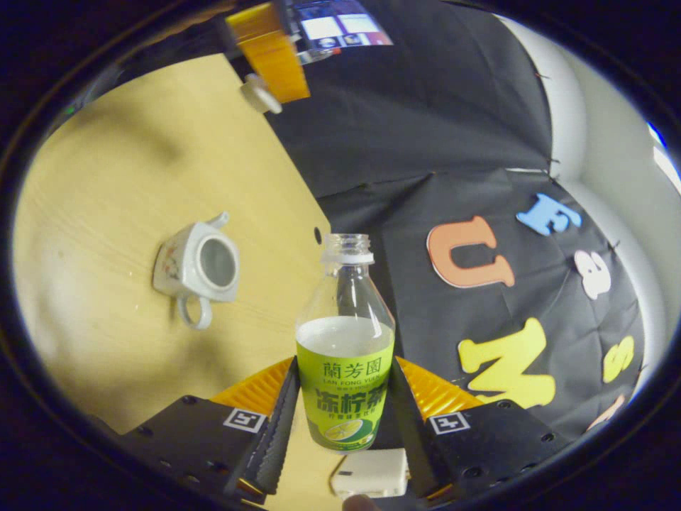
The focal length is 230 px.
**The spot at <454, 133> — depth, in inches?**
32.2 in.

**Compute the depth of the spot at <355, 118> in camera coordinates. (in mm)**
861 mm.

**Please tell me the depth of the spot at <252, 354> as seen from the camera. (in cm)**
27.5 cm.

